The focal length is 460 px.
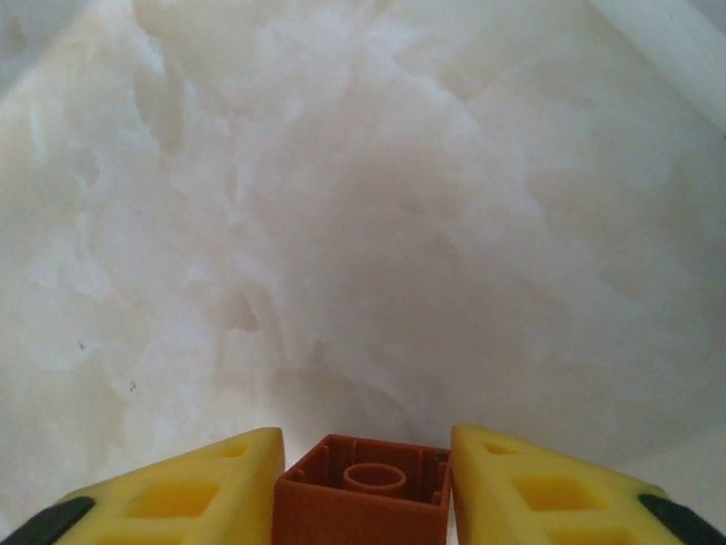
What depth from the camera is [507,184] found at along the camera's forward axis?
0.347 feet

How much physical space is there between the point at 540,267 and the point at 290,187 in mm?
65

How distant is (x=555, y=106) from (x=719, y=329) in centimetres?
5.9

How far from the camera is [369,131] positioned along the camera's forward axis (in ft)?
0.38

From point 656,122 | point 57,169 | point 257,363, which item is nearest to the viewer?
point 656,122

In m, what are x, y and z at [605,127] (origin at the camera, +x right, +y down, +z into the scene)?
(0.054, -0.032, 0.101)

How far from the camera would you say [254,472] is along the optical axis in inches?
2.81

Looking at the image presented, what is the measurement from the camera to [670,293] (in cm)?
9.6

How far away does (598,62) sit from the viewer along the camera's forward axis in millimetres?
102

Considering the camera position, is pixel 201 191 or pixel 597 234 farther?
pixel 201 191

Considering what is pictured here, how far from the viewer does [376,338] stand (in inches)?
4.39

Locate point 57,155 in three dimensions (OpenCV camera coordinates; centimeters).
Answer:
(-9.5, -3.6, 14.0)

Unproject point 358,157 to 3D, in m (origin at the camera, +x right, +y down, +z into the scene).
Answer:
(-0.001, -0.029, 0.115)

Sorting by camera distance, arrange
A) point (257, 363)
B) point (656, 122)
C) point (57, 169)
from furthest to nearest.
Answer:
1. point (57, 169)
2. point (257, 363)
3. point (656, 122)

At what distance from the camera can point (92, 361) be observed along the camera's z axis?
13.2 cm

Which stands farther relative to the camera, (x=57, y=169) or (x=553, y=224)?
(x=57, y=169)

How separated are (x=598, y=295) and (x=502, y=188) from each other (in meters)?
0.03

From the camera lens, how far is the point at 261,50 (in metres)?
0.12

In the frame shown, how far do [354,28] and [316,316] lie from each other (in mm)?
75

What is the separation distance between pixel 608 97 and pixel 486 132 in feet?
0.09

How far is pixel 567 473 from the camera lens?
70mm

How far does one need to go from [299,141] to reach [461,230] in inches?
1.90
